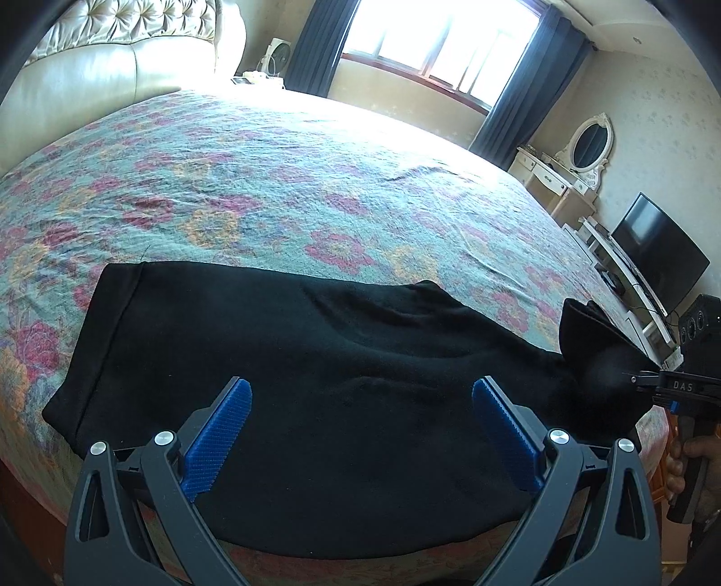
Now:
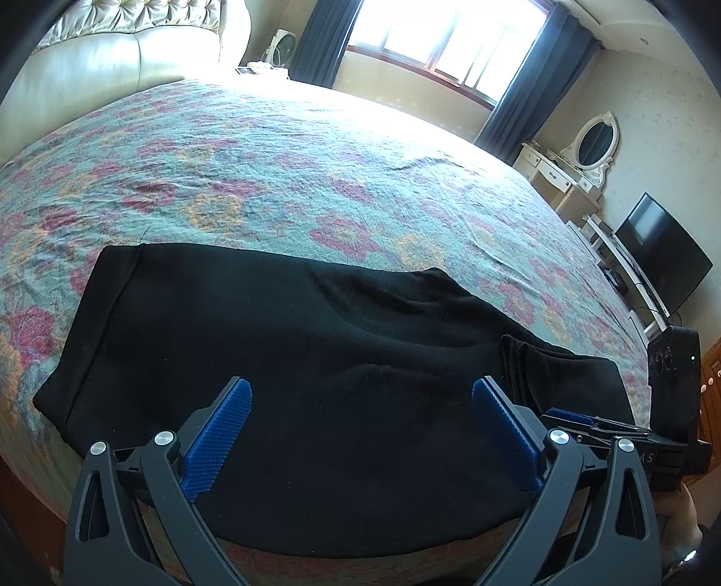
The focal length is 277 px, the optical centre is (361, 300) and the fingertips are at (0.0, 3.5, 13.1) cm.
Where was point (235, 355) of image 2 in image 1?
[236, 368]
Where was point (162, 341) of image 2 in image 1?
[165, 356]
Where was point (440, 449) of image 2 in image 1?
[436, 454]
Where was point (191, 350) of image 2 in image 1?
[194, 364]
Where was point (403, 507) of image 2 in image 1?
[400, 509]
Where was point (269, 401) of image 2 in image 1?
[269, 410]
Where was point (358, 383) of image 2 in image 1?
[354, 394]
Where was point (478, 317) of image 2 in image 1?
[471, 327]
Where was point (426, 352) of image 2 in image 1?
[419, 363]
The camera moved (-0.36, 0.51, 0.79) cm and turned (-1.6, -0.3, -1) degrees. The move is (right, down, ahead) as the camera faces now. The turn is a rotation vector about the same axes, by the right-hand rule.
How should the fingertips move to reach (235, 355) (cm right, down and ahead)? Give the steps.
Same point in image 1: (236, 368)
Lens distortion: small
Corrected for the turn = (236, 368) rotated by (1.6, 0.3, 1) degrees = (237, 358)
Parallax in y = 358 − 355 = 3 px, too small to triangulate
Depth by eye ≈ 14.4 cm
Right of the camera ≈ -7.2 cm
Down from the camera ≈ 3.2 cm
From the fingertips = (right, down, depth) − fingertips = (-7.2, 3.2, 14.4) − (0.0, 3.5, 13.1) = (-7.2, -0.3, 1.3) cm
If I closed now, would that point be between the fingertips? no
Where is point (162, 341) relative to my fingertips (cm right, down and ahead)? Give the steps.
Same point in image 1: (165, 356)
Lens distortion: too large to triangulate
Depth by eye ≈ 12.8 cm
Right of the camera ≈ -11.5 cm
Down from the camera ≈ 2.4 cm
From the fingertips = (right, down, depth) − fingertips = (-11.5, 2.4, 12.8) − (0.0, 3.5, 13.1) = (-11.5, -1.1, -0.3) cm
If I closed now, would that point be between the fingertips? no
